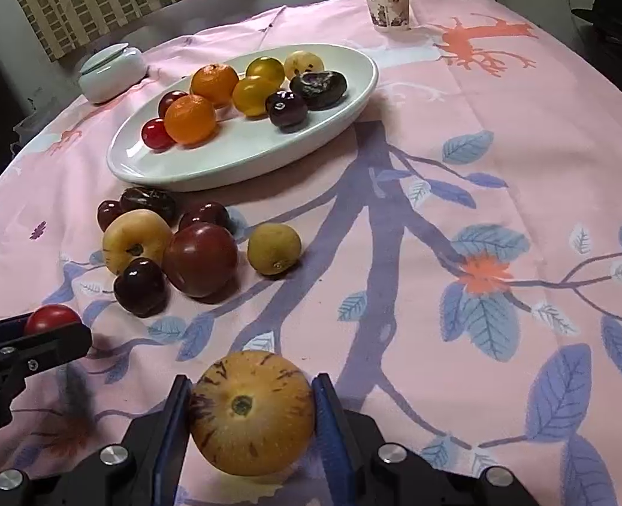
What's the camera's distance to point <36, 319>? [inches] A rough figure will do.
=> 6
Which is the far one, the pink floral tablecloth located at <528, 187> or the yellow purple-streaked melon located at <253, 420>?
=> pink floral tablecloth
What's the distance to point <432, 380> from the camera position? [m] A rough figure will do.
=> 0.14
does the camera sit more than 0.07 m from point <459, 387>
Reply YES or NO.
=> YES
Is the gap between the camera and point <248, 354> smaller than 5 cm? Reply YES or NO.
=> NO
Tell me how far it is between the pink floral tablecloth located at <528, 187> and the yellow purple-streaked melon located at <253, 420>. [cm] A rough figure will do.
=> 20
